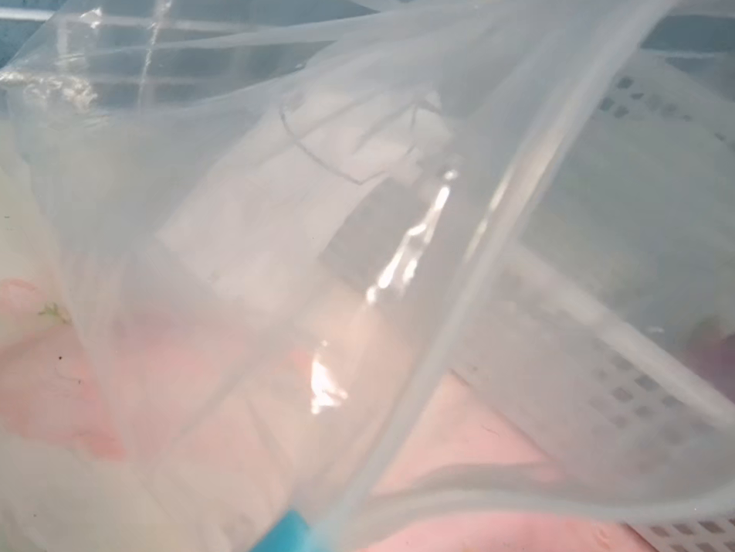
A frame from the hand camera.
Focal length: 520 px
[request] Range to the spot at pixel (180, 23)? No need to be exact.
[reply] 31 centimetres
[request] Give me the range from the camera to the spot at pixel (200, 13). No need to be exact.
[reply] 31 centimetres
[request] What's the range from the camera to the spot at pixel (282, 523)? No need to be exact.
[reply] 8 centimetres
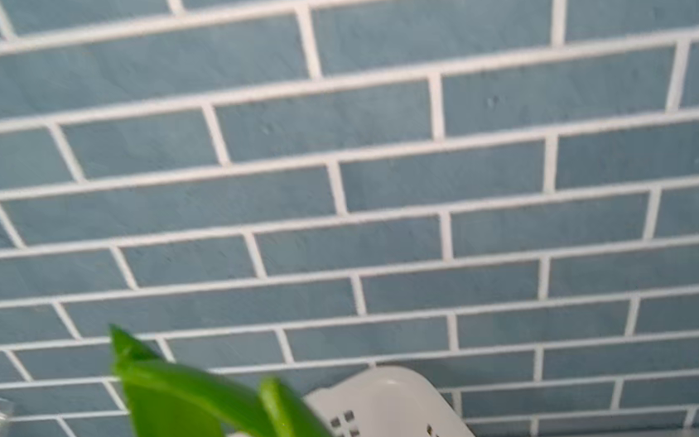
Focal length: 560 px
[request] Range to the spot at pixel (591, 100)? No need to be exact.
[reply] 29 centimetres
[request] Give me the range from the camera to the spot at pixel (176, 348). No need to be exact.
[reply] 44 centimetres
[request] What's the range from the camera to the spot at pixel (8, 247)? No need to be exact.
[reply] 39 centimetres
